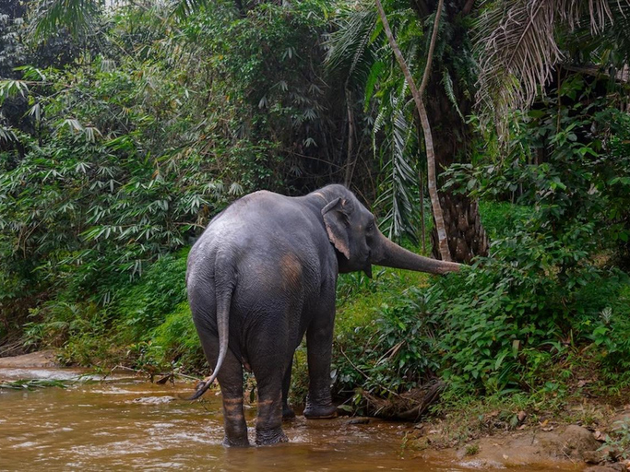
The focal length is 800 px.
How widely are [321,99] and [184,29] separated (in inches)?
106

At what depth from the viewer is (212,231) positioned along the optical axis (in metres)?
5.98

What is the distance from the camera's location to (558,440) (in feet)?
17.5

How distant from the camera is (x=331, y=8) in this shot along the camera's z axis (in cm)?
1308

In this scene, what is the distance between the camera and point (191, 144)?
46.2 ft

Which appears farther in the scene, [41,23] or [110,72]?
[110,72]

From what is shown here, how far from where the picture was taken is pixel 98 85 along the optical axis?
14.7 metres

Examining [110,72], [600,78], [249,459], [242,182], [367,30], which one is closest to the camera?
[249,459]

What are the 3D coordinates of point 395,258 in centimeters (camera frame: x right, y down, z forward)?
(79, 22, 789)

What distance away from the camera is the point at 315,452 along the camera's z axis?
5778mm

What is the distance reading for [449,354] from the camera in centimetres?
677

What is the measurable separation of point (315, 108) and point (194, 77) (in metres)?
2.48

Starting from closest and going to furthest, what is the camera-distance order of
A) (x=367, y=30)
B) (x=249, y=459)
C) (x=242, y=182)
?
(x=249, y=459) → (x=367, y=30) → (x=242, y=182)

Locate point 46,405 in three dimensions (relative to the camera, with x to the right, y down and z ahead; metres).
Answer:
(-2.69, 1.69, 8.04)

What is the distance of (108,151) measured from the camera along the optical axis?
1433 centimetres

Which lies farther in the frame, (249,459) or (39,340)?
(39,340)

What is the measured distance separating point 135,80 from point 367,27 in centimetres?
590

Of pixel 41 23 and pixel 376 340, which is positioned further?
pixel 41 23

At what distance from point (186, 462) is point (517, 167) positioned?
11.9ft

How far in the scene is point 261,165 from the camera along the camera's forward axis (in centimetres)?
1332

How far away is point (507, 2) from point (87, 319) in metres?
8.52

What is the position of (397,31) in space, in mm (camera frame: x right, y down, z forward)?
(1001, -2490, 9718)

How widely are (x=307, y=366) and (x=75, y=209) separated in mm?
7543
